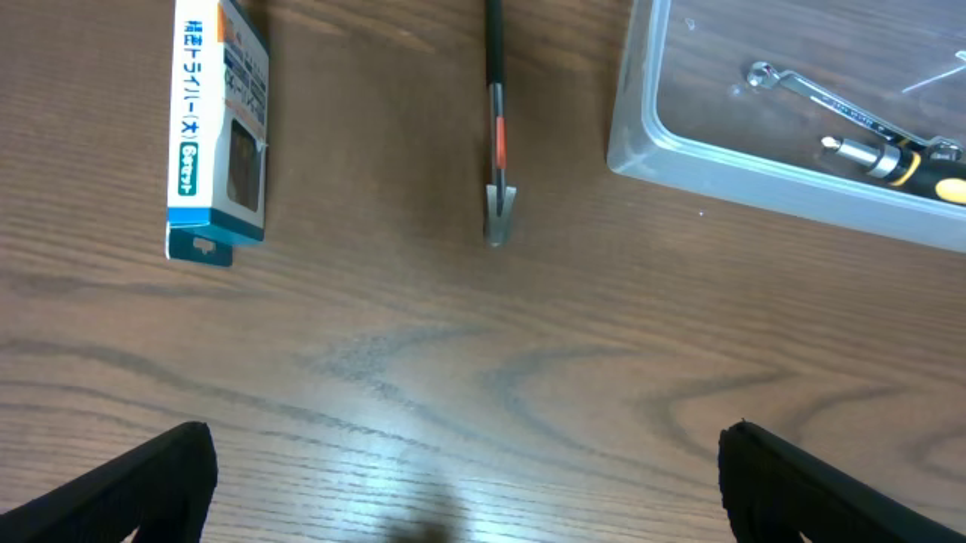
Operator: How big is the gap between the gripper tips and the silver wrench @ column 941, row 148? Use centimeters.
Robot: About 44.8 centimeters.
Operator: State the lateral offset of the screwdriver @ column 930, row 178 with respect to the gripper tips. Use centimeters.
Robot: 31.1 centimeters right.
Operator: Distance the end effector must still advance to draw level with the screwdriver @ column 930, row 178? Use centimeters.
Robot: About 26.4 centimeters.
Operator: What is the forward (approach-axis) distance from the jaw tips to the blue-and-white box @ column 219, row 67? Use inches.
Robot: About 7.9 inches.
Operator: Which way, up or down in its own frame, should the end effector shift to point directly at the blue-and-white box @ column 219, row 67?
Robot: Up.
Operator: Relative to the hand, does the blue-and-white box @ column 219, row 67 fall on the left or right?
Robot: Left.
